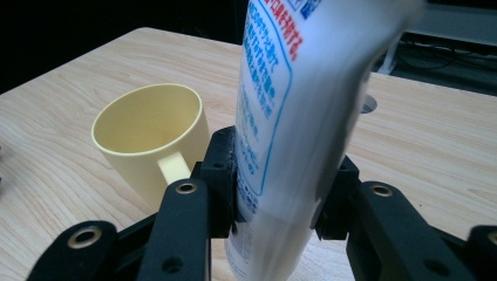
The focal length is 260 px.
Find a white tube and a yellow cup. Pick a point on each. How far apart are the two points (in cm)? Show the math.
White tube: at (317, 40), depth: about 4.7 cm
Yellow cup: at (149, 129), depth: about 24.4 cm
Difference across the image: about 10.8 cm
Depth difference = 24.4 - 4.7 = 19.7 cm
Straight-line distance = sqrt(difference across the image^2 + depth difference^2) = sqrt(10.8^2 + 19.7^2) = 22.5 cm
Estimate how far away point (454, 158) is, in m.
0.26
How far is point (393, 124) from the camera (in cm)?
30.5
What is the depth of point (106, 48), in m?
0.55
